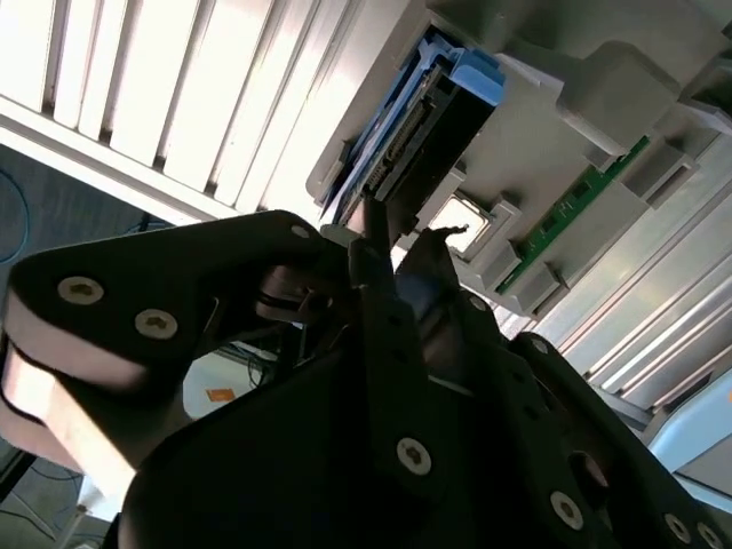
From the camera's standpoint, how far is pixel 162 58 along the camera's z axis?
0.286 meters

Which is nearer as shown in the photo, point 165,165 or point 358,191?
point 358,191

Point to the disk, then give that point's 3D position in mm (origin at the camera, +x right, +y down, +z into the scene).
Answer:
[426, 127], at (20, -48, 149)

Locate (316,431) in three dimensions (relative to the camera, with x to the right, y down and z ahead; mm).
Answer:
(-8, 25, 70)

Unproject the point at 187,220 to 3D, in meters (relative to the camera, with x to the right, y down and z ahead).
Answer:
(-0.136, -0.040, 0.346)

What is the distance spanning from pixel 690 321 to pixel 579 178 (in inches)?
6.69

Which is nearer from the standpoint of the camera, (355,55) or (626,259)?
(355,55)

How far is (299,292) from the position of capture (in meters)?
0.110

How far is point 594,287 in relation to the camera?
35.1 cm

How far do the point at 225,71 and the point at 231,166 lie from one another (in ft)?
0.207

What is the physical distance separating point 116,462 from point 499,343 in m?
0.084

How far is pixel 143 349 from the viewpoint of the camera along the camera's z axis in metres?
0.067

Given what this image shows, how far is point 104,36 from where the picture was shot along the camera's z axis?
0.280 meters

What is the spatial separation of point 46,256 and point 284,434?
0.161 feet

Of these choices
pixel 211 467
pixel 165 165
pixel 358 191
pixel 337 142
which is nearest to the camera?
pixel 211 467

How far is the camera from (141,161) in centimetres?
32.5

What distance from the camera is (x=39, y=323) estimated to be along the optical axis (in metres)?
0.065

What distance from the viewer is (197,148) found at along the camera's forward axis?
315mm
